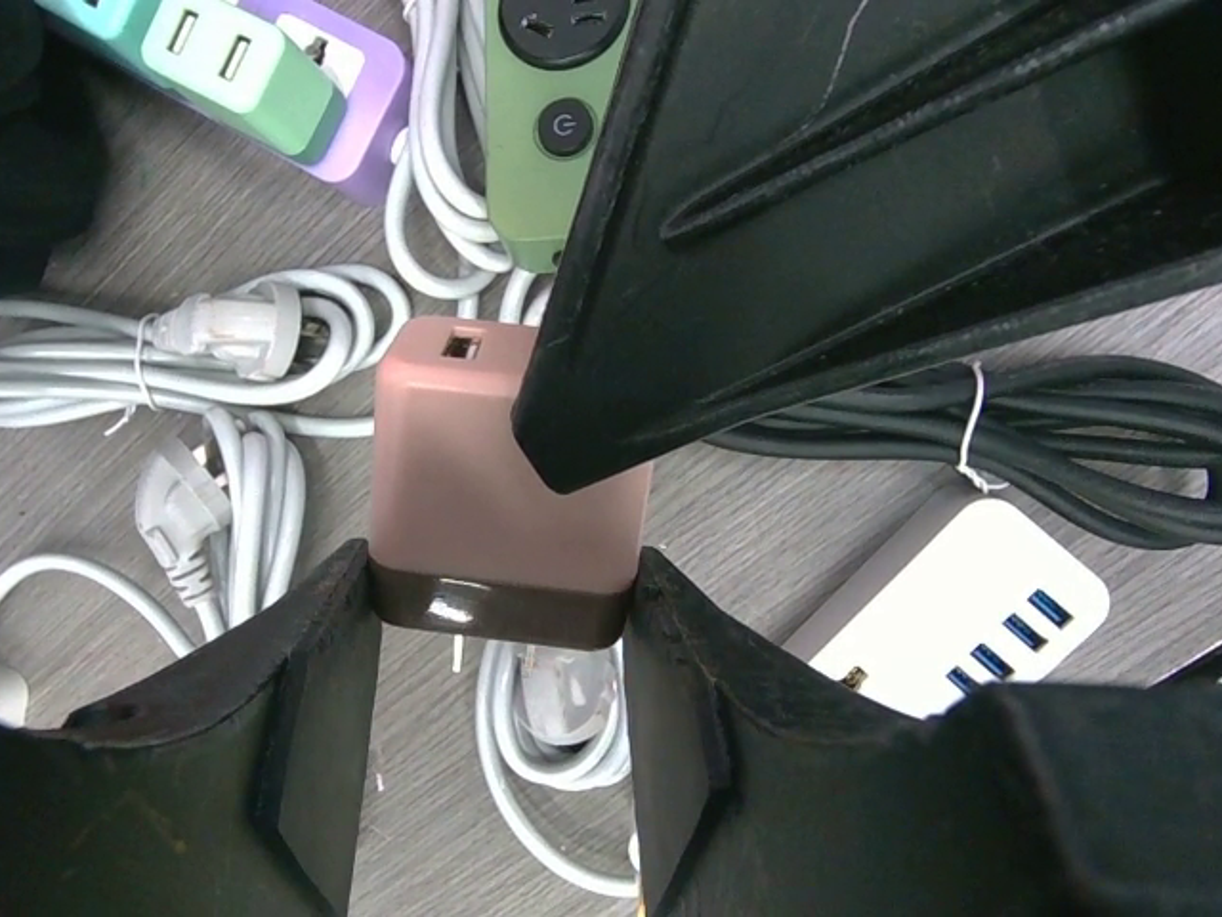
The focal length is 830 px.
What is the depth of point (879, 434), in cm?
23.7
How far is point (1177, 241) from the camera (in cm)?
7.4
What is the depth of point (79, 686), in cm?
33.4
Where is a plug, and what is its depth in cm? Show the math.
Position in the image: (237, 325)
Edge pixels: (184, 304), (296, 342)
Apparent size = √((296 - 184)² + (342 - 304)²) = 118 px
Physical size ≈ 3.8 cm
Depth = focal length × physical size / apparent size = 830 × 3.8 / 118 = 26.7 cm
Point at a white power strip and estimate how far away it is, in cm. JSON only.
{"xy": [967, 610], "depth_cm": 23.4}
